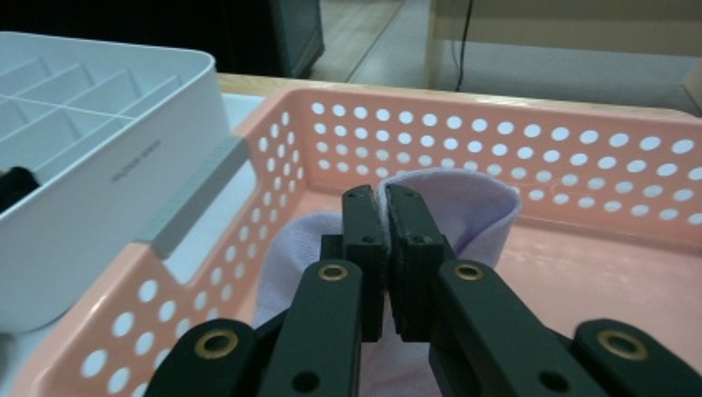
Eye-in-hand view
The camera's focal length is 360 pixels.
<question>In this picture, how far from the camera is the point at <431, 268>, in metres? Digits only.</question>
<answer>0.077</answer>
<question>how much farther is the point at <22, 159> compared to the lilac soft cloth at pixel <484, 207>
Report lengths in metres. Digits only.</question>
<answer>0.150</answer>
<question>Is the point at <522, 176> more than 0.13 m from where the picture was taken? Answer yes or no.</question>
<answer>yes</answer>
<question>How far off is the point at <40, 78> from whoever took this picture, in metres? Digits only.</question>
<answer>0.387</answer>
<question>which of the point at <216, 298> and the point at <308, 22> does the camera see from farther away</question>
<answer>point at <308, 22></answer>
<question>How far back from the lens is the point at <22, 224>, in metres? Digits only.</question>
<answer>0.180</answer>
